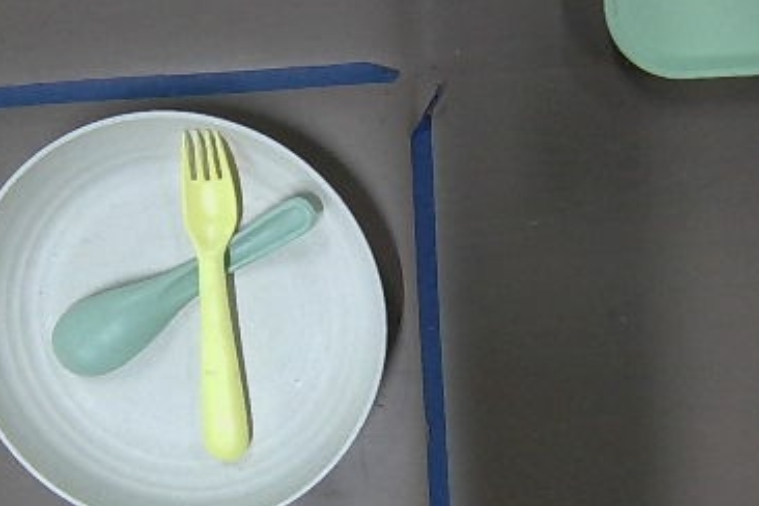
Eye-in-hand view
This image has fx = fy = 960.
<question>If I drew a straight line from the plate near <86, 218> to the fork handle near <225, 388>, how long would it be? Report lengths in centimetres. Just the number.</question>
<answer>10.6</answer>
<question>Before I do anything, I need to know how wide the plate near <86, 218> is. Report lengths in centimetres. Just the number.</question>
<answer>20.2</answer>
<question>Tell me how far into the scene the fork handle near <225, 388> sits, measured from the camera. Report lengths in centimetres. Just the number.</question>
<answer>46.8</answer>
